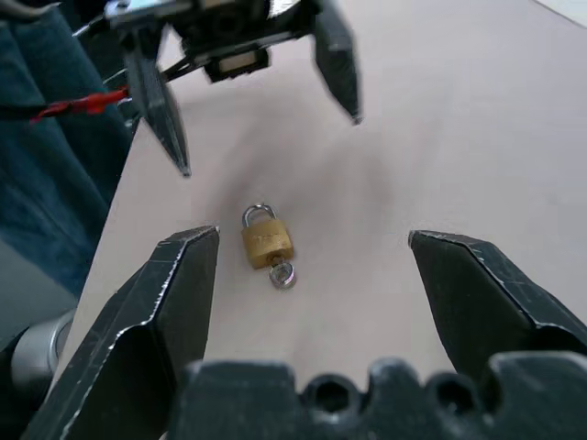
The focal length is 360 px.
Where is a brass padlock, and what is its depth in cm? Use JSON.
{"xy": [268, 242], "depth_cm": 20.1}
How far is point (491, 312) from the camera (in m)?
0.067
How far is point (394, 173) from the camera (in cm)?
23.1
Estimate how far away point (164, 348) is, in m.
0.061
